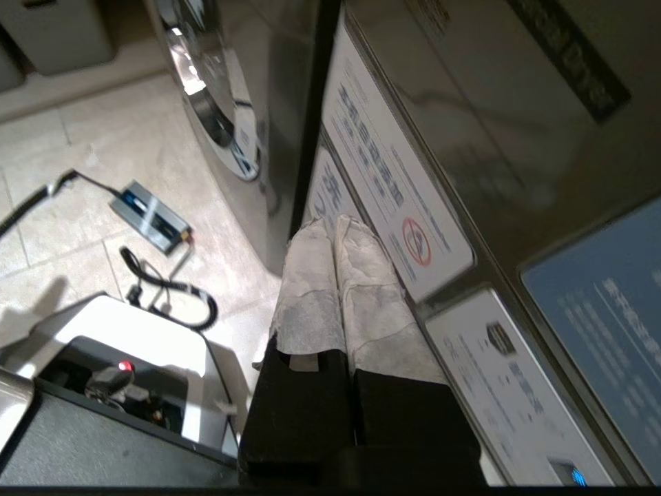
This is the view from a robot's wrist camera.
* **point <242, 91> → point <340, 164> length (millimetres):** 309
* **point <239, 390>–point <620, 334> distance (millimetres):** 1047
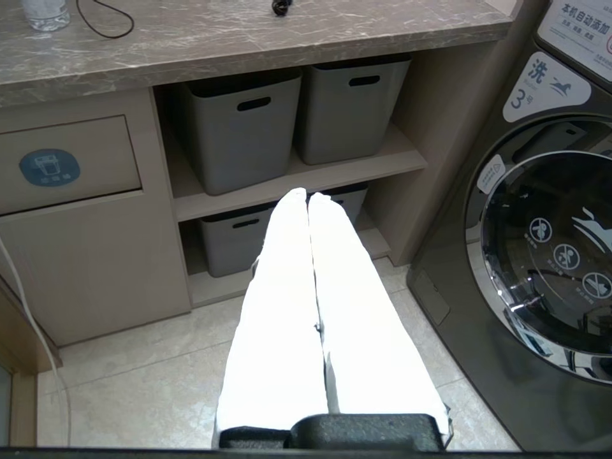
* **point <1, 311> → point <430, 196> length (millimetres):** 1132
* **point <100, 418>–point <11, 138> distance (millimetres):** 807
